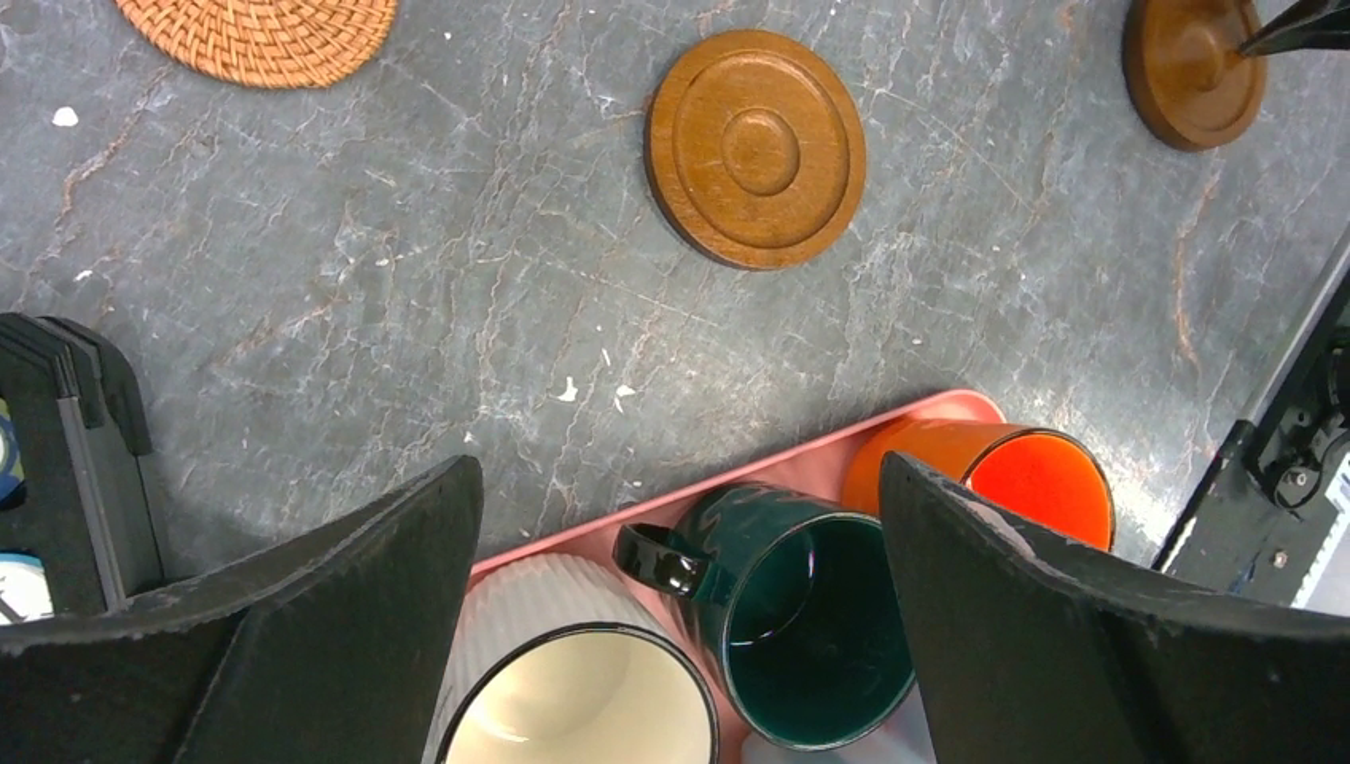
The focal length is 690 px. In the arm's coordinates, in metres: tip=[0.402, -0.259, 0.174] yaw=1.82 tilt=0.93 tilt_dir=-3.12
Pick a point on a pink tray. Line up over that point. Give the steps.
Pink tray: pixel (807, 468)
Going straight down, the gripper lands at: (573, 431)
Error right in the image ~ 0.114 m
Error up in the image ~ -0.021 m
Image right, in the arm's axes = (cos(yaw), sin(yaw)) = (cos(1.82), sin(1.82)) = (-0.247, 0.969)
Image up, in the arm's axes = (-sin(yaw), cos(yaw)) = (-0.969, -0.247)
Move = error right * image right + error up * image up = 0.114 * (-0.247, 0.969) + (-0.021) * (-0.969, -0.247) = (-0.008, 0.116) m
New position = tip + move = (0.402, -0.259) + (-0.008, 0.116) = (0.394, -0.143) m
Length of the move = sqrt((-0.008)**2 + 0.116**2) = 0.116 m
Lined up before the move (within 0.02 m)? 0.116 >= 0.02, so no
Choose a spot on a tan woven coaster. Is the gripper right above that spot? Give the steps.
Tan woven coaster: pixel (265, 43)
Going straight down, the gripper lands at: (573, 431)
Error right in the image ~ -0.117 m
Error up in the image ~ 0.148 m
Image right, in the arm's axes = (cos(yaw), sin(yaw)) = (cos(1.82), sin(1.82)) = (-0.247, 0.969)
Image up, in the arm's axes = (-sin(yaw), cos(yaw)) = (-0.969, -0.247)
Move = error right * image right + error up * image up = -0.117 * (-0.247, 0.969) + 0.148 * (-0.969, -0.247) = (-0.115, -0.150) m
New position = tip + move = (0.402, -0.259) + (-0.115, -0.150) = (0.287, -0.409) m
Length of the move = sqrt((-0.115)**2 + (-0.150)**2) = 0.189 m
Lined up (within 0.02 m)? 0.189 >= 0.02, so no
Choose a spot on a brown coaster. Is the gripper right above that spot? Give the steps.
Brown coaster: pixel (756, 150)
Going straight down, the gripper lands at: (573, 431)
Error right in the image ~ 0.086 m
Error up in the image ~ 0.131 m
Image right, in the arm's axes = (cos(yaw), sin(yaw)) = (cos(1.82), sin(1.82)) = (-0.247, 0.969)
Image up, in the arm's axes = (-sin(yaw), cos(yaw)) = (-0.969, -0.247)
Move = error right * image right + error up * image up = 0.086 * (-0.247, 0.969) + 0.131 * (-0.969, -0.247) = (-0.148, 0.051) m
New position = tip + move = (0.402, -0.259) + (-0.148, 0.051) = (0.254, -0.208) m
Length of the move = sqrt((-0.148)**2 + 0.051**2) = 0.157 m
Lined up (within 0.02 m)? 0.157 >= 0.02, so no
